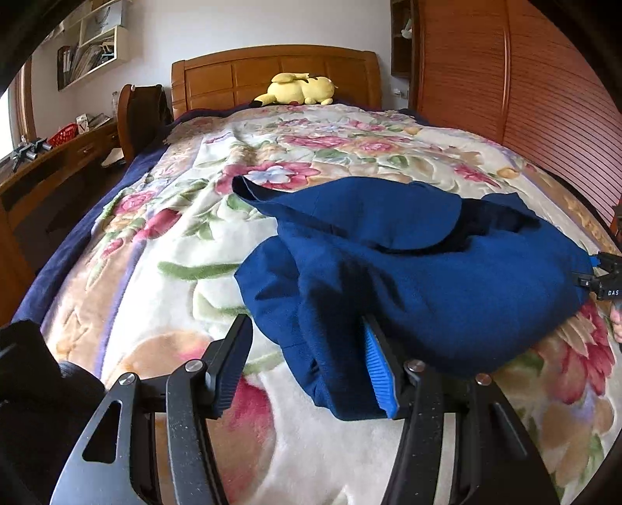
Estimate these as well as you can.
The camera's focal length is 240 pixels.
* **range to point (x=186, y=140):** 33.8 in
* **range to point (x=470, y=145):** 24.7 in
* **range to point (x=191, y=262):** 10.1 in
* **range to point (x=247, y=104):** 45.4 in
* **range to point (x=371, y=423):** 5.0 in
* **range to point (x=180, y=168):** 22.0 in
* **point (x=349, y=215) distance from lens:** 8.1 in
